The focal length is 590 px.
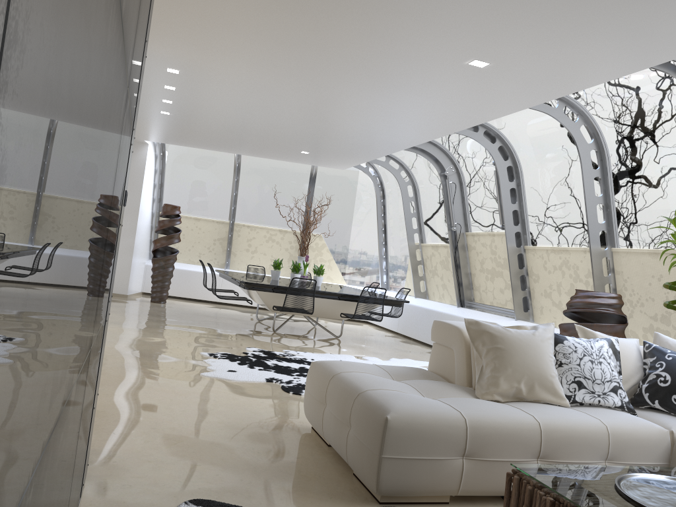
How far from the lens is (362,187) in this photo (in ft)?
40.0

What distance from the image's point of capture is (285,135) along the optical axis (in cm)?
851

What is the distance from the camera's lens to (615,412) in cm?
354

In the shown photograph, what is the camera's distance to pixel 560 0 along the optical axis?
3.51 metres

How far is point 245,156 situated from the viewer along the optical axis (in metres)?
11.8

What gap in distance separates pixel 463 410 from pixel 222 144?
7.84m

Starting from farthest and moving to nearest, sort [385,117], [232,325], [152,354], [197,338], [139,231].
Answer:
[139,231], [232,325], [197,338], [385,117], [152,354]

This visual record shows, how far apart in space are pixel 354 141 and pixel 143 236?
17.4ft

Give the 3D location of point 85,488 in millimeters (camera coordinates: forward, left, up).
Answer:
(2645, 1141, -1060)

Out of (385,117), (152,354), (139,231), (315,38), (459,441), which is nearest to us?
(459,441)

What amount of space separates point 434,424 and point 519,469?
0.58 meters

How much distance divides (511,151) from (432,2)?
172 inches

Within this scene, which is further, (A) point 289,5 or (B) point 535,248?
(B) point 535,248

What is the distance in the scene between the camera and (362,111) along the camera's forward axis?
6607 mm

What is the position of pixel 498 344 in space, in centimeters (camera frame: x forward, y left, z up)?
(364, -99, -56)

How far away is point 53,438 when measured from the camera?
1015 mm

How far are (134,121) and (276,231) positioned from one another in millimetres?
9758

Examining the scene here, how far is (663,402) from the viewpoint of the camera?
12.2 ft

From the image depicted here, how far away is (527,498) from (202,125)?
7.38 meters

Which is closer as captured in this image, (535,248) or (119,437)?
(119,437)

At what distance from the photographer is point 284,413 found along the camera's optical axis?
436 cm

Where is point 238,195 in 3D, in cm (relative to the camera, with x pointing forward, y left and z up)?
(1213, 206, 121)

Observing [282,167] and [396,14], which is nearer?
[396,14]
